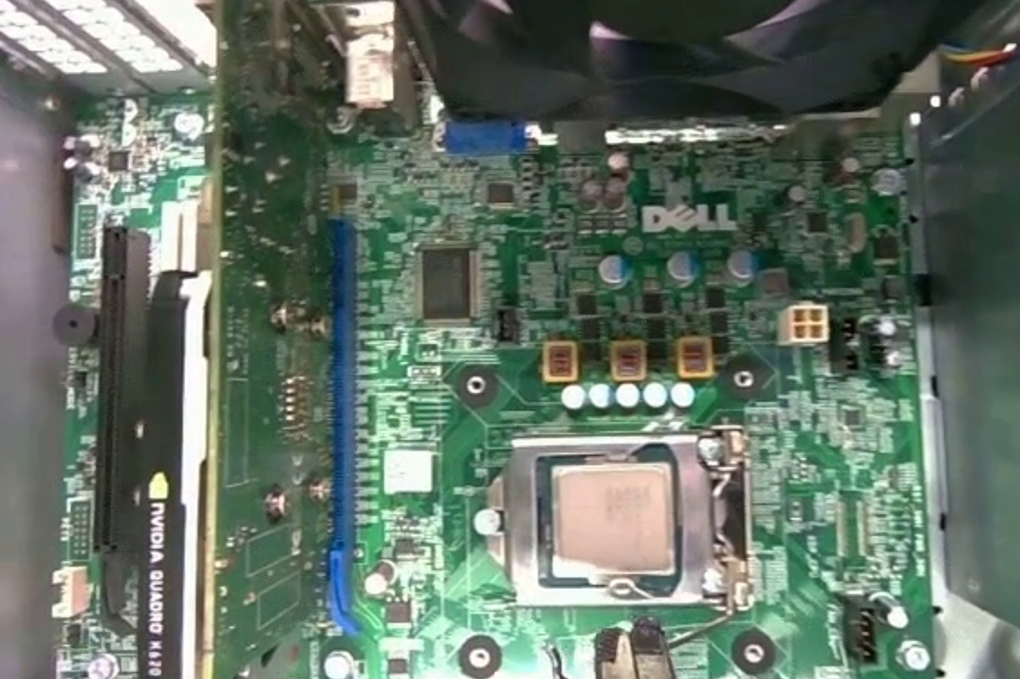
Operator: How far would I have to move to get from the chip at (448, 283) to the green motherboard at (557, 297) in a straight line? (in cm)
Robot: Just about 3.1 cm.
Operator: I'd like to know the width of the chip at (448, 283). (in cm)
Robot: The chip at (448, 283): about 1.6 cm.
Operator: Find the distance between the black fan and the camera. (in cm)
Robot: I'd say 13.2 cm.
